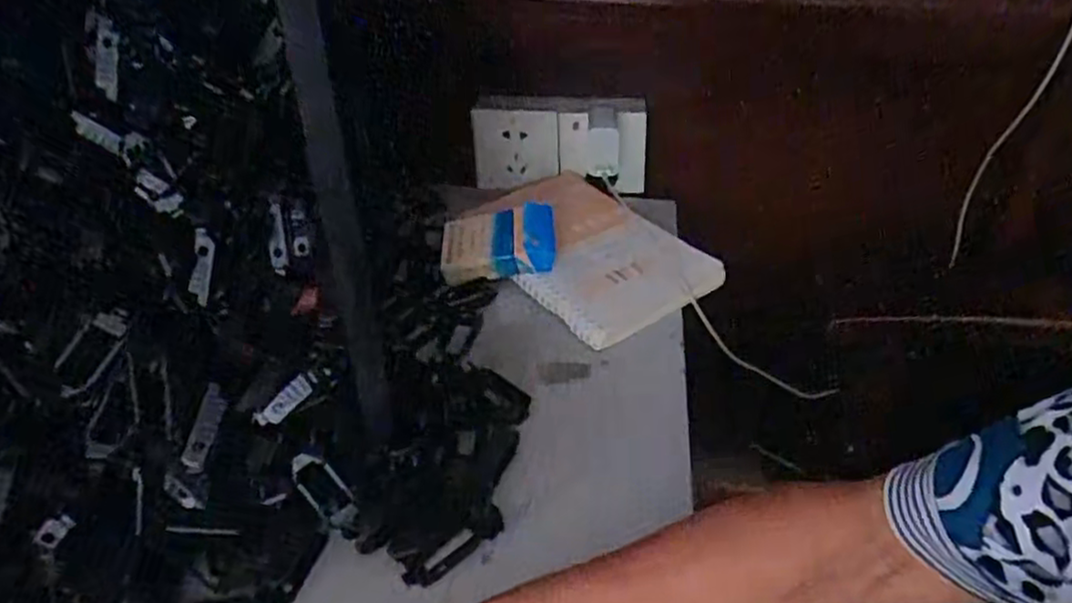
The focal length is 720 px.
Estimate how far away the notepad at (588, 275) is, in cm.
63.5
